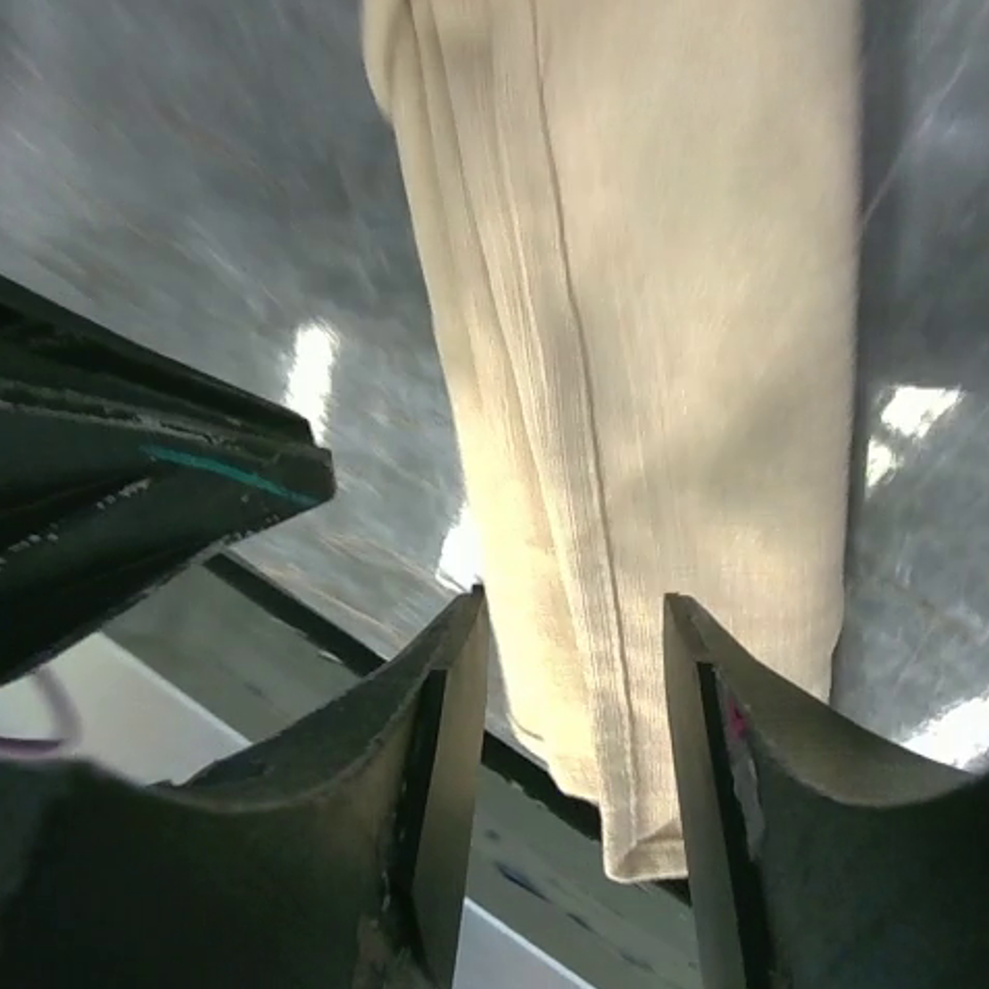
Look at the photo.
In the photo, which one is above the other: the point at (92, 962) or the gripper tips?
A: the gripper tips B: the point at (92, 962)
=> A: the gripper tips
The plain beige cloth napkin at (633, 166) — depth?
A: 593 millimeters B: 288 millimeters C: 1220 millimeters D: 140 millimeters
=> D: 140 millimeters
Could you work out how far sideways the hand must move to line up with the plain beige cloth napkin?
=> right by 11 millimeters
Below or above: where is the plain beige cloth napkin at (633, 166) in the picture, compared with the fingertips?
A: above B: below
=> A: above
